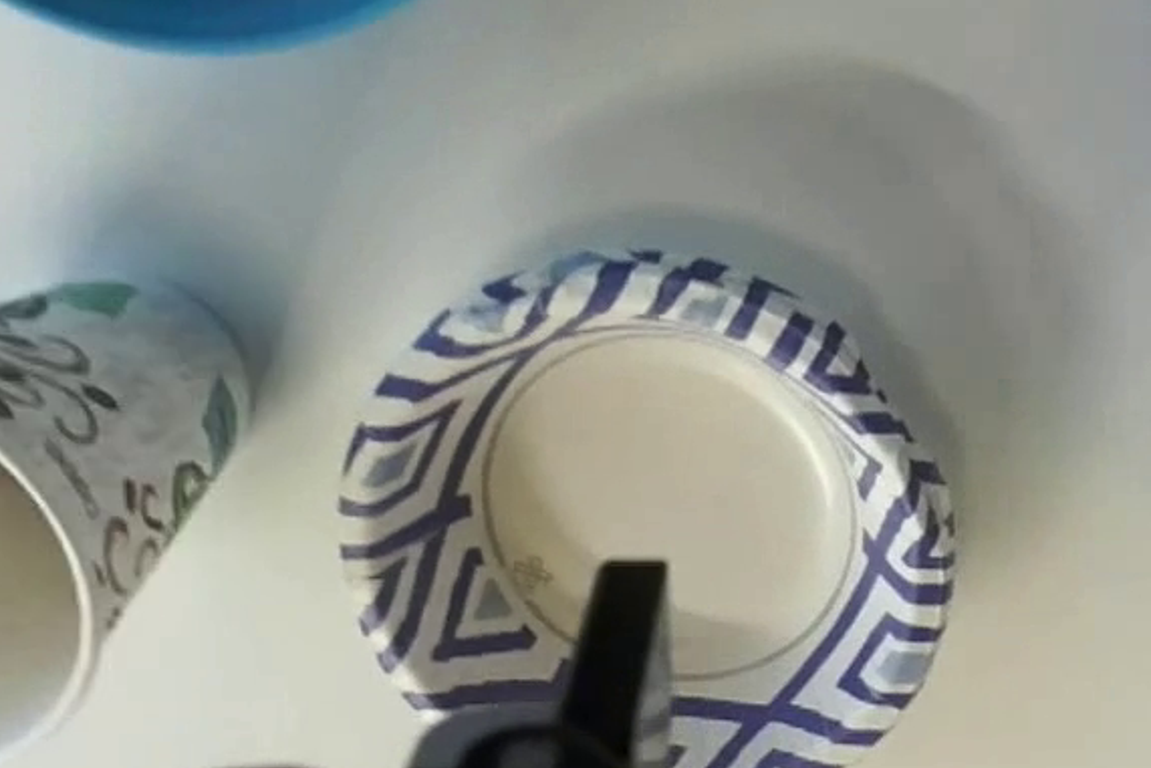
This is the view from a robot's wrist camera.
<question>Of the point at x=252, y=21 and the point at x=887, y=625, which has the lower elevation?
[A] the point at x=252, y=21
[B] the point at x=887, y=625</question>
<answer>[B] the point at x=887, y=625</answer>
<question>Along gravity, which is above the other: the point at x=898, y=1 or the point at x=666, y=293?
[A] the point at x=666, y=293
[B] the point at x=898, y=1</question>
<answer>[A] the point at x=666, y=293</answer>
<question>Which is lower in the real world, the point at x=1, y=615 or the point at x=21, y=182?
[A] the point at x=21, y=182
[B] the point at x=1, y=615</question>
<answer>[A] the point at x=21, y=182</answer>
